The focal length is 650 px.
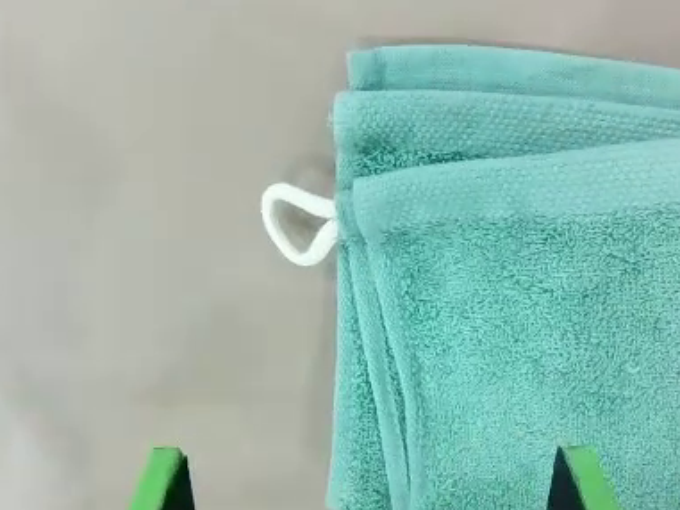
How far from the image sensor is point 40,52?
0.241m

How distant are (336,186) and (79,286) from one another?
13.4 cm

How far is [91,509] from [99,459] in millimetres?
41

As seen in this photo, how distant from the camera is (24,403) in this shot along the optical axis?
1.009ft

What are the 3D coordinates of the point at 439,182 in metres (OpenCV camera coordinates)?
(0.029, -0.021, 0.187)

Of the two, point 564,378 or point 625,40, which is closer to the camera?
point 625,40

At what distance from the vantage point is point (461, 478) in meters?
0.208

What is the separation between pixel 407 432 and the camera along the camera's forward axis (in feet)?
0.695

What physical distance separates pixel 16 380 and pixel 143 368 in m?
0.091

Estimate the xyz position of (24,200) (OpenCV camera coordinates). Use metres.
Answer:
(-0.141, -0.025, 0.266)

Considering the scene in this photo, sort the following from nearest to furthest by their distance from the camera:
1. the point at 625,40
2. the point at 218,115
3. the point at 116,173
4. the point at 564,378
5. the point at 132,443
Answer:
the point at 625,40 < the point at 564,378 < the point at 218,115 < the point at 116,173 < the point at 132,443

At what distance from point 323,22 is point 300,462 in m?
0.170

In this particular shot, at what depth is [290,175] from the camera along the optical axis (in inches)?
8.69

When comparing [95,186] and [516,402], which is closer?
[516,402]

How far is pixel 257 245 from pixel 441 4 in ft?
0.346

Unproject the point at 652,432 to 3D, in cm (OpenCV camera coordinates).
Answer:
(9.6, 5.4, 17.8)

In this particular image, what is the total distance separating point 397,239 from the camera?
19.6 centimetres

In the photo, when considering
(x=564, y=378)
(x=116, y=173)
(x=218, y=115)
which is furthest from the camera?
(x=116, y=173)

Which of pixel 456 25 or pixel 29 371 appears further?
pixel 29 371

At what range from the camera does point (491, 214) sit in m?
0.185

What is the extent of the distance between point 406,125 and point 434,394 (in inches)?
3.43

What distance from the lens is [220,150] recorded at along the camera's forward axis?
227 mm

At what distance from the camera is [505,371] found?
0.200 m
